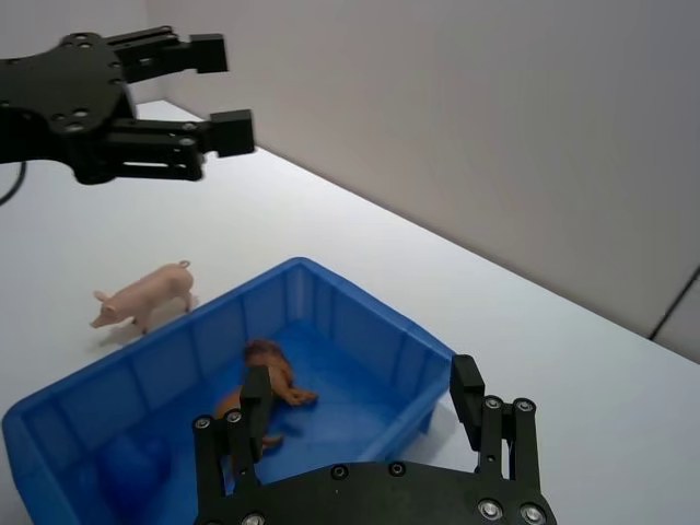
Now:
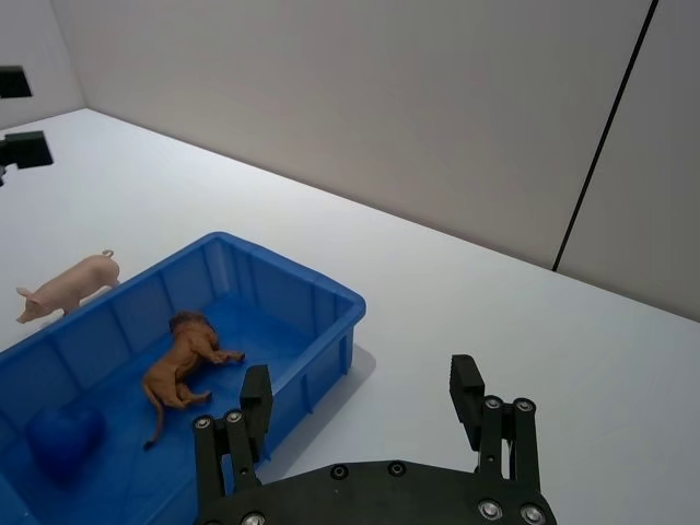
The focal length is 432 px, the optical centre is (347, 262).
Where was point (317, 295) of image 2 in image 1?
[407, 345]
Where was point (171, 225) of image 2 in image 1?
[243, 235]
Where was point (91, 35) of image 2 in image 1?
[182, 30]
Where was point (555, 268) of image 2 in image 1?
[652, 337]
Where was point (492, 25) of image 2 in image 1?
[633, 68]
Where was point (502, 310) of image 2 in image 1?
[598, 381]
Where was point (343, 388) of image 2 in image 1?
[423, 451]
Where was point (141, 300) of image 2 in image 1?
[219, 323]
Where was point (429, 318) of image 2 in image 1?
[516, 380]
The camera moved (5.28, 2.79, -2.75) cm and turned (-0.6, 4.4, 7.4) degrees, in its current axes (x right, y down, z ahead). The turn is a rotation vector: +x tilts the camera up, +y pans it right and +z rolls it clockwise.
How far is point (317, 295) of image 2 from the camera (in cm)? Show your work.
Same point in image 1: (407, 345)
Lens distortion: small
Corrected for the turn = (407, 345) rotated by (0.6, -4.4, -7.4) degrees = (383, 333)
Parallax in x = 383 − 317 = 66 px
Pixels from centre = 383 − 347 = 36 px
Depth = (focal length × move right − pixels from centre × move ahead) ÷ parallax = (432 × 5.28 − 36 × (-2.75)) ÷ 66 = (2280.96 − (-99)) ÷ 66 = 2379.96 ÷ 66 = 36.1 cm
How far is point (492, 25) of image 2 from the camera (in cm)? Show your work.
Same point in image 1: (633, 68)
Lens distortion: small
Corrected for the turn = (633, 68) rotated by (0.6, -4.4, -7.4) degrees = (563, 39)
Parallax in x = 563 − 492 = 71 px
Pixels from centre = 563 − 347 = 216 px
Depth = (focal length × move right − pixels from centre × move ahead) ÷ parallax = (432 × 5.28 − 216 × (-2.75)) ÷ 71 = (2280.96 − (-594)) ÷ 71 = 2874.96 ÷ 71 = 40.5 cm
